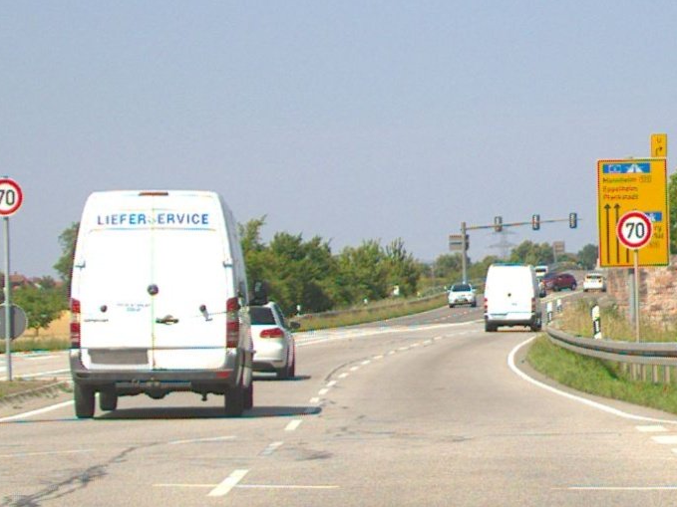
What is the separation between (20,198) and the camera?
54.8 meters

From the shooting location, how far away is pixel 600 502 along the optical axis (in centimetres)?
2166

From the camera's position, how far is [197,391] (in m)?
39.8

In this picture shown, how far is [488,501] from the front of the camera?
22.0m

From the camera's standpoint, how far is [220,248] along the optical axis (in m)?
38.8
